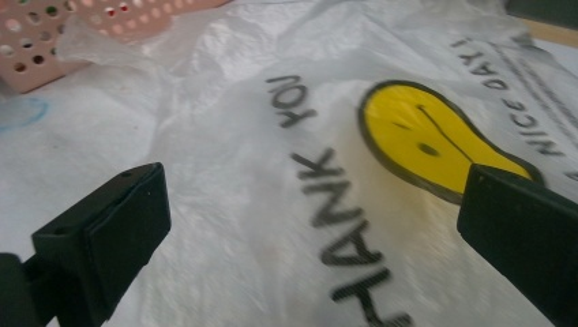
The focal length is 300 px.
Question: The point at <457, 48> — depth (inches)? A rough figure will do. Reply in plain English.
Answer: From the lens, the point at <457, 48> is about 10in away.

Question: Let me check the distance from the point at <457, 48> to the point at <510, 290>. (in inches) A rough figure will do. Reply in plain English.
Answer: Measured in 3D, the distance from the point at <457, 48> to the point at <510, 290> is 8in.

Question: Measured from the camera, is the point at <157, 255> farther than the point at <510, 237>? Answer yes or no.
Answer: yes

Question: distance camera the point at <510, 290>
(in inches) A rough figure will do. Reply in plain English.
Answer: In camera coordinates, the point at <510, 290> has a depth of 5in.

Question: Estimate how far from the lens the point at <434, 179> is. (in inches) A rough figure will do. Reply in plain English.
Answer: The camera is separated from the point at <434, 179> by 6in.

